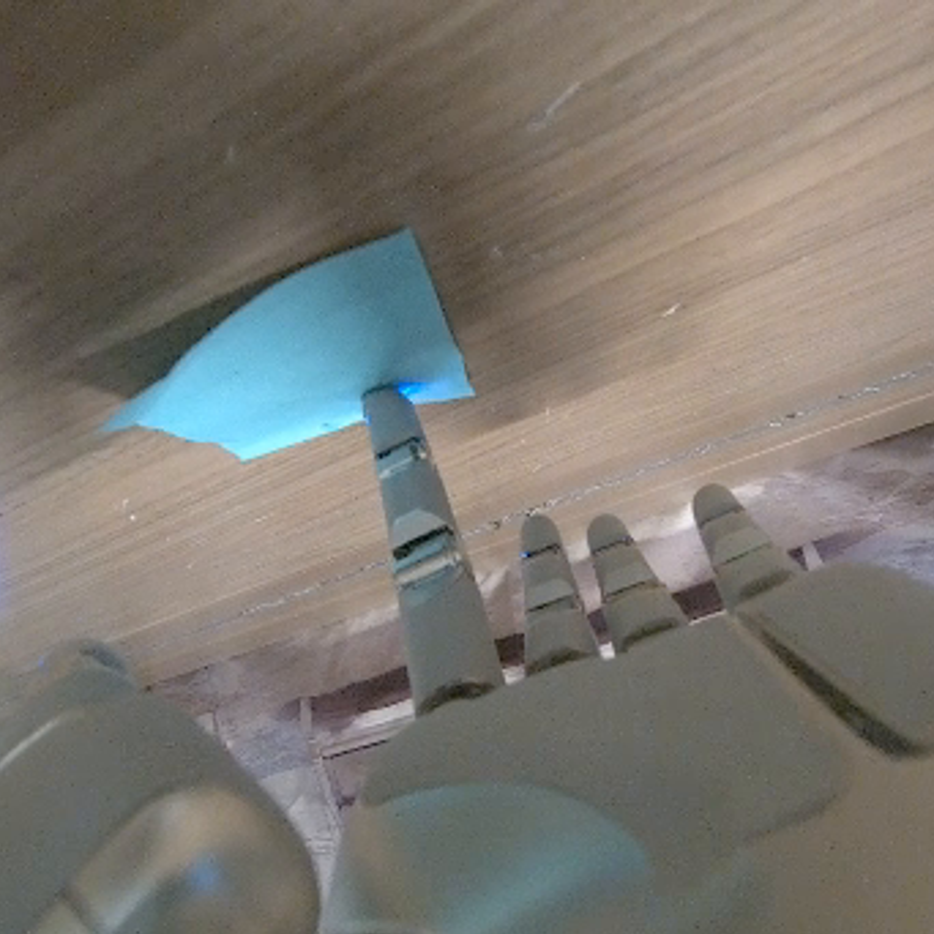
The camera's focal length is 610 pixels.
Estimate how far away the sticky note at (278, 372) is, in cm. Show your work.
Actual size ≈ 8.2 cm
Endpoints: (131, 428), (443, 311)
Size in pixels = √((443 − 131)² + (428 − 311)²) = 333 px
Distance from the camera = focal length × actual size / size in pixels = 610 × 8.2 / 333 = 15.0 cm
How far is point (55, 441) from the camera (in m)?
0.15
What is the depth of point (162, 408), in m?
0.14
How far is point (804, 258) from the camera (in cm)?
17.0
